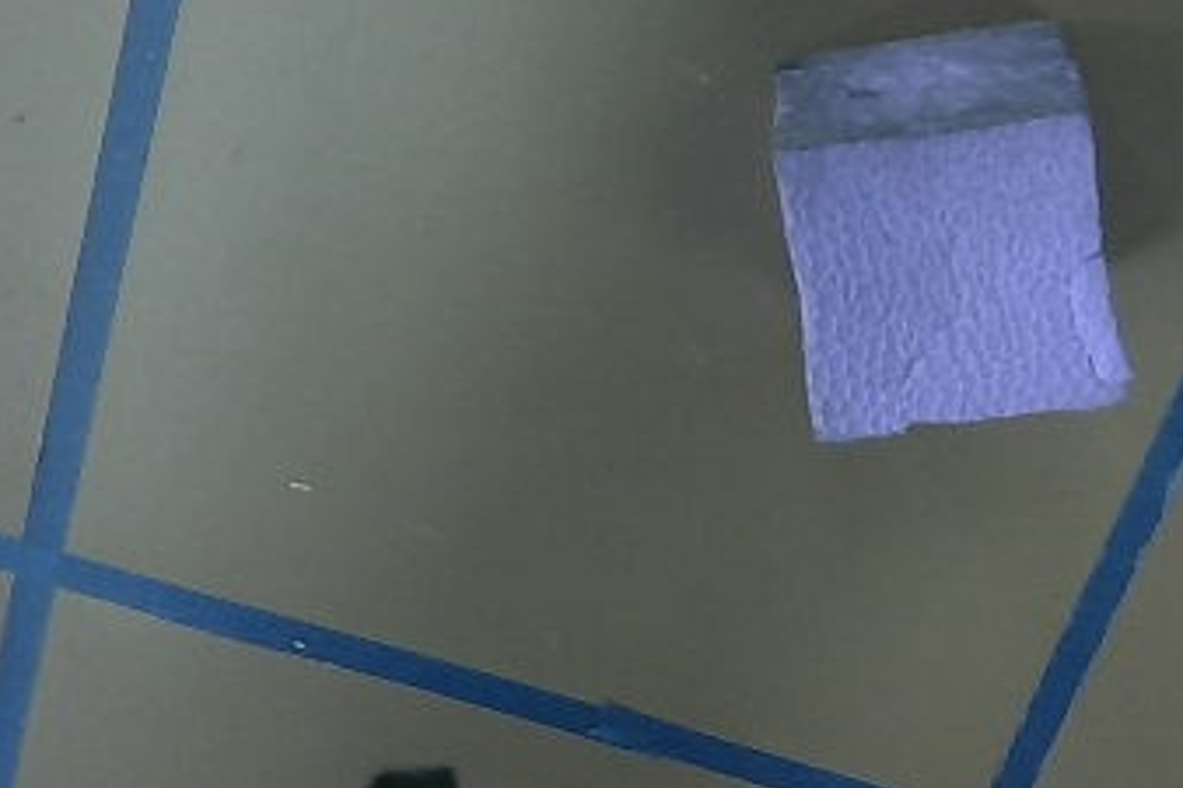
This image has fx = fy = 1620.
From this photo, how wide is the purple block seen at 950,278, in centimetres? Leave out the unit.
5.5
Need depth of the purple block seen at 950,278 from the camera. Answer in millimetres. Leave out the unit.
285
